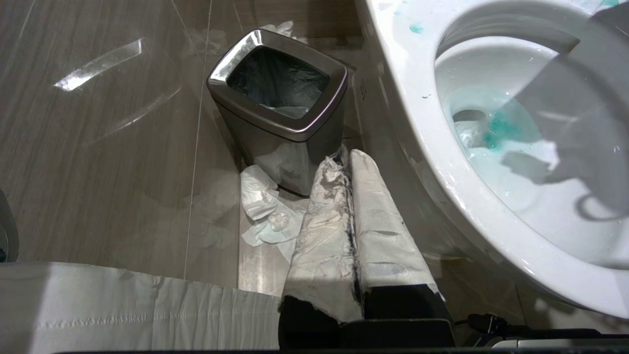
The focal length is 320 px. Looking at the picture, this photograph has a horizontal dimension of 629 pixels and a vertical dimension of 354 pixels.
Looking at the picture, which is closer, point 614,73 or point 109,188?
point 109,188

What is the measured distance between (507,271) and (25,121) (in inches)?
16.48

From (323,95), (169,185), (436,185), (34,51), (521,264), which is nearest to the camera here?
(34,51)

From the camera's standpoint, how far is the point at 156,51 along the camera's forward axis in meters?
0.409

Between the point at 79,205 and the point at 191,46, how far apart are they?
365mm

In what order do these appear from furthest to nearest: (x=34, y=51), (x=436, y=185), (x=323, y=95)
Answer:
(x=323, y=95) → (x=436, y=185) → (x=34, y=51)

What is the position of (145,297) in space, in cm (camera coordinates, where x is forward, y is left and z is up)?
(17.3, 9.1, -6.3)

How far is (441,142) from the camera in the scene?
346mm

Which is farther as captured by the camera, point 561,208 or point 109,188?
point 561,208

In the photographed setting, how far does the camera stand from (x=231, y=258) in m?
0.671

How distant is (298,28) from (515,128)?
0.761 metres

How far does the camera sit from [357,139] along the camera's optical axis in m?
0.851

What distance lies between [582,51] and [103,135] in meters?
0.615

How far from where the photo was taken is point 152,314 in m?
0.179

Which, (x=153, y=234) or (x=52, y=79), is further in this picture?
(x=153, y=234)

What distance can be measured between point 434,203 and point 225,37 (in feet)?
1.982

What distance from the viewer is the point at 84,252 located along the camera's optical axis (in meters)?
0.263

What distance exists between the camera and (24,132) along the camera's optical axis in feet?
0.715

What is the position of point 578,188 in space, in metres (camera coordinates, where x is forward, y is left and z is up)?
(0.457, -0.376, -0.012)

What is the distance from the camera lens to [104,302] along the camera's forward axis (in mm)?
142

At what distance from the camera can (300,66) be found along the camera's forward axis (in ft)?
1.922

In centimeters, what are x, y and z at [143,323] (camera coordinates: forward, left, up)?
(17.1, 9.1, -7.6)

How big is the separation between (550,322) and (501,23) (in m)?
0.581
